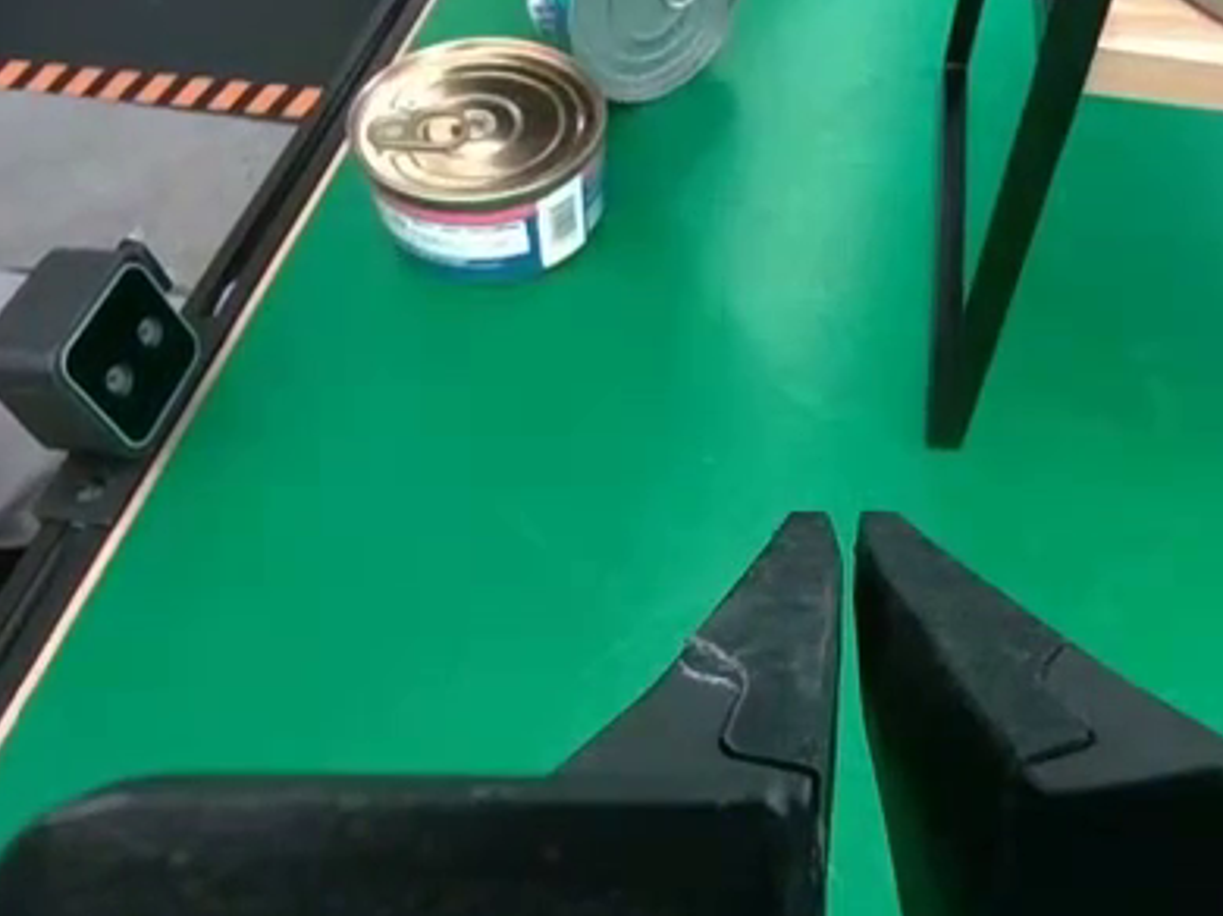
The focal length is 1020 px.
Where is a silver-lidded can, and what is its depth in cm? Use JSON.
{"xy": [475, 127], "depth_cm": 34.7}
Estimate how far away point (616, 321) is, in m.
0.354
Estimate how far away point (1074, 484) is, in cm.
32.1
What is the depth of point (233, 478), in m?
0.311
